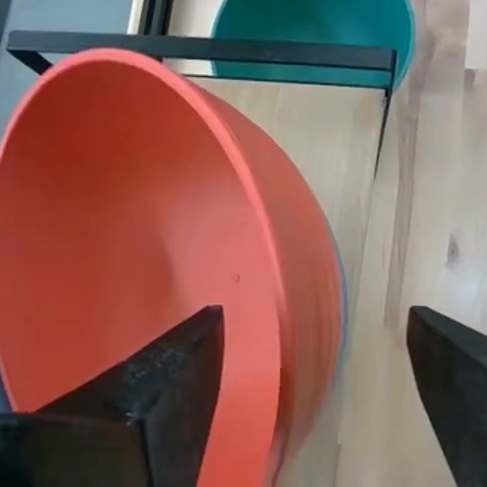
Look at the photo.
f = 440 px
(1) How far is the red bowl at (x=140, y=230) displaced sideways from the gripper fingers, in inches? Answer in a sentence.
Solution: The off-center distance of the red bowl at (x=140, y=230) from the gripper centerline is 2.7 inches left.
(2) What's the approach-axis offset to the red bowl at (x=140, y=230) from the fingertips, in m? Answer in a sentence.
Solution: The approach depth from the fingertips to the red bowl at (x=140, y=230) is about 0.084 meters.
